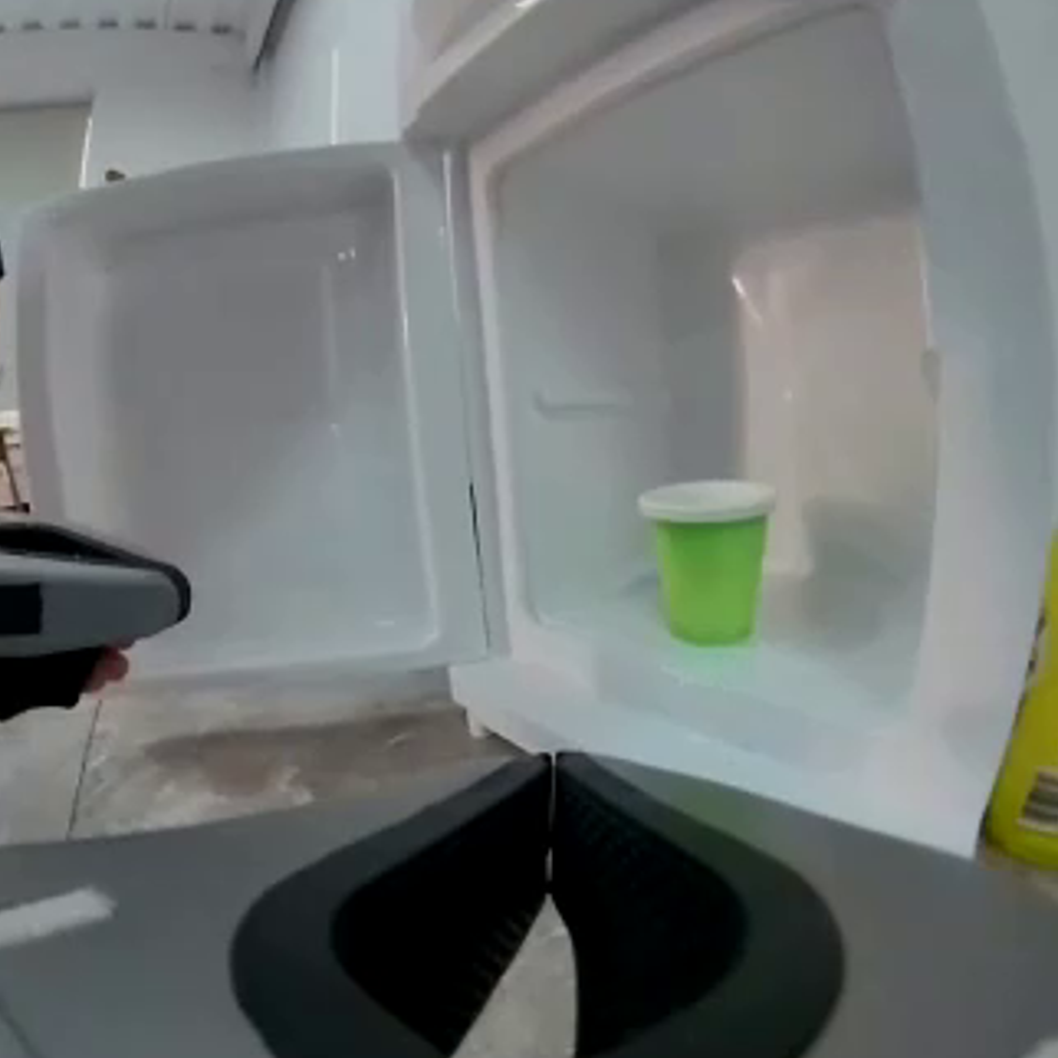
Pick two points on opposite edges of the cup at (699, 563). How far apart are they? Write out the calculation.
Real size ≈ 5.5 cm
Edges: (658, 563), (763, 563)
Apparent size = 763 - 658 = 105 px
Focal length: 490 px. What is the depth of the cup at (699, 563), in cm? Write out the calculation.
Distance = focal length * real size / apparent size = 490 * 5.5 / 105 = 25.7 cm
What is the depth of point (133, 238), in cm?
25.3
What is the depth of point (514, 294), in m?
0.295
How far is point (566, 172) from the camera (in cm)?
27.5
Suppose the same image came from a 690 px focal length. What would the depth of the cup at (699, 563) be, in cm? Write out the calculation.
Distance = focal length * real size / apparent size = 690 * 5.5 / 105 = 36.1 cm
